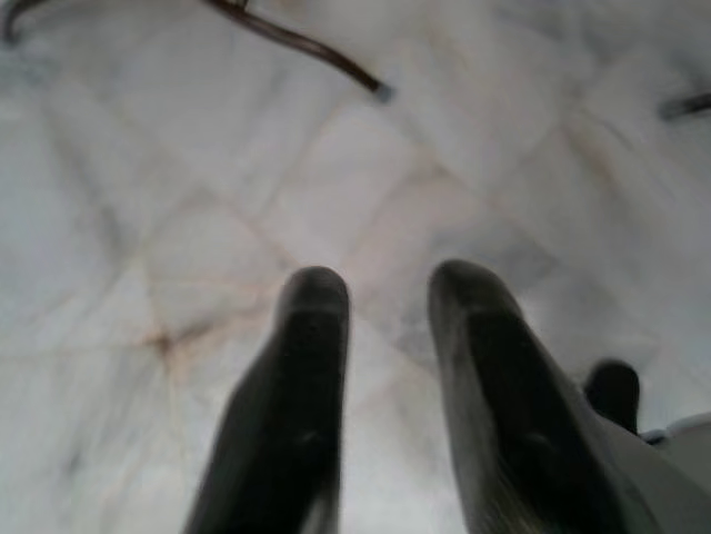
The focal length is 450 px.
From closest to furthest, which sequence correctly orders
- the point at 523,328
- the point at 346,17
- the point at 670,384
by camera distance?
1. the point at 523,328
2. the point at 670,384
3. the point at 346,17

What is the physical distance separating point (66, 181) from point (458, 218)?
67.6 cm

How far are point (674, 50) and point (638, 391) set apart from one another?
59.9cm

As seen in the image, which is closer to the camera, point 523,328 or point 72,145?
point 523,328

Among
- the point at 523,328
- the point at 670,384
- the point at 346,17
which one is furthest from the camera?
the point at 346,17

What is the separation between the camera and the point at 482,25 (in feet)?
2.508

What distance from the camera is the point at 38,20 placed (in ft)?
2.722

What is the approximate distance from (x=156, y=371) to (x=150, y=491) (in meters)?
0.166

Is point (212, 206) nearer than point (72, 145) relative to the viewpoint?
Yes

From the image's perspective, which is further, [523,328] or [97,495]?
[97,495]

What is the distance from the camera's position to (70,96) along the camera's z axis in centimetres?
81.6

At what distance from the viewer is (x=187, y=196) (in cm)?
72.5

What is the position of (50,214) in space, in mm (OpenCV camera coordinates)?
(-529, -86, 772)

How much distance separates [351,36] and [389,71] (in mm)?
98

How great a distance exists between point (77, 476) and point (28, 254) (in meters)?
0.366

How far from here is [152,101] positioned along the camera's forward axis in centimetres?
80.4

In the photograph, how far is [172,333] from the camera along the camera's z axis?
659mm

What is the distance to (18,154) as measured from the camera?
0.809 m

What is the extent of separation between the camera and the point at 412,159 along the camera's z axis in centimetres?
67.1

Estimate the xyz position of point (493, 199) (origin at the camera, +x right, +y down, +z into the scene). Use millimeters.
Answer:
(197, -94, 657)

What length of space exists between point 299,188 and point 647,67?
0.634 m

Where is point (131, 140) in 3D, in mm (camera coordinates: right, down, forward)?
(-399, -218, 793)

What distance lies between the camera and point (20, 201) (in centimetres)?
78.9
